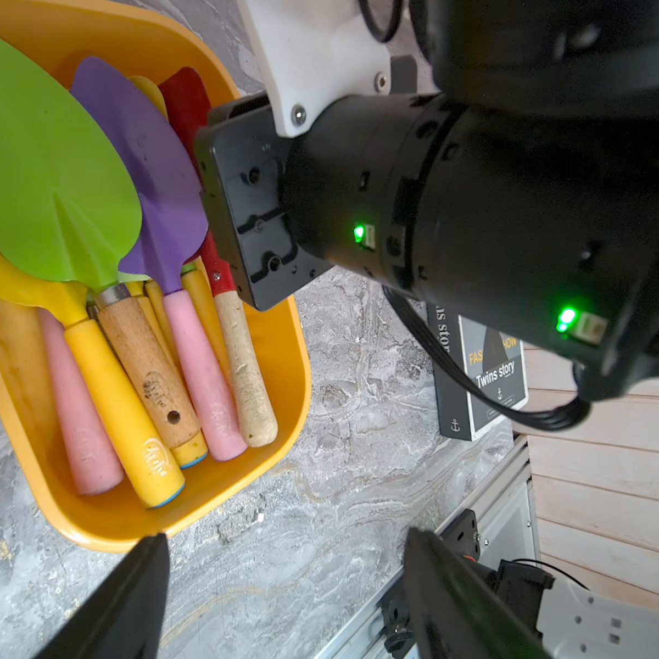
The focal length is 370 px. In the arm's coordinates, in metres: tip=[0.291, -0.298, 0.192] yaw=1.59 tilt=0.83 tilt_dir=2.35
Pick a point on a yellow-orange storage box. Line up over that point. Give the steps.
Yellow-orange storage box: at (111, 530)
Spot straight below the gripper: (137, 454)
Offset right in the picture ≈ -0.014 m
Offset up in the picture ≈ -0.031 m
Picture right, in the arm's axes = (cos(yaw), sin(yaw)) = (cos(1.59), sin(1.59)) = (-0.019, 1.000)
Picture up, in the arm's axes = (-sin(yaw), cos(yaw)) = (-1.000, -0.019)
Move = offset right × picture right + offset up × picture up = -0.014 × (-0.019, 1.000) + (-0.031) × (-1.000, -0.019) = (0.031, -0.013) m
New position = tip + move = (0.291, -0.298) + (0.031, -0.013) = (0.322, -0.311) m
Distance to move = √(0.031² + (-0.013)²) = 0.034 m
Lined up before the move (within 0.02 m)? 0.034 ≥ 0.02, so no
